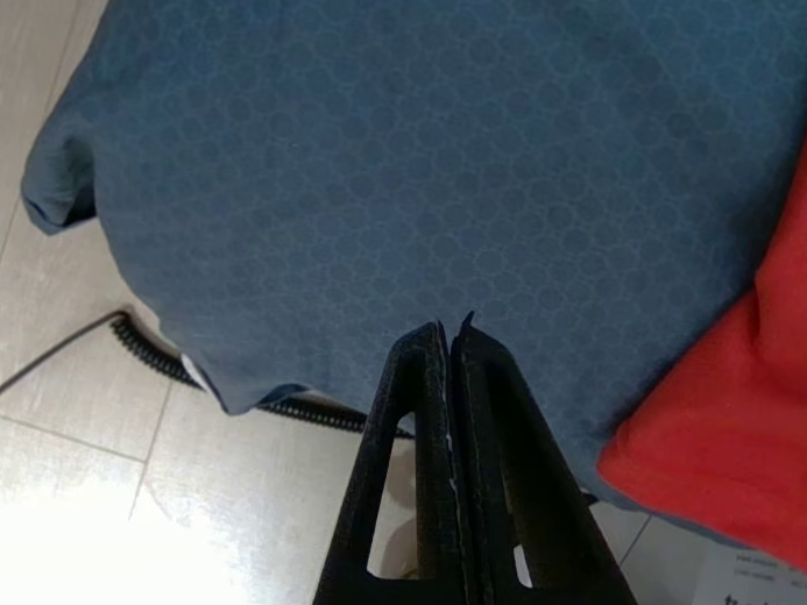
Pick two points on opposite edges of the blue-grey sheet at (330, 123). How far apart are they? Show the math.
Physical size ~ 20.0 cm
Edges: (80, 64), (772, 228)
Size in pixels = sqrt((772 - 80)**2 + (228 - 64)**2) = 711 px
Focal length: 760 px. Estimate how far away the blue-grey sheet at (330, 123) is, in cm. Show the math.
Depth = focal length * physical size / size in pixels = 760 * 20.0 / 711 = 21.4 cm
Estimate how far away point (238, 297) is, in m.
0.246
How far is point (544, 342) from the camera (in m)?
0.219
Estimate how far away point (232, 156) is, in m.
0.211
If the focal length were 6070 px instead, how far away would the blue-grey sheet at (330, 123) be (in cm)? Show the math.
Depth = focal length * physical size / size in pixels = 6070 * 20.0 / 711 = 170.7 cm
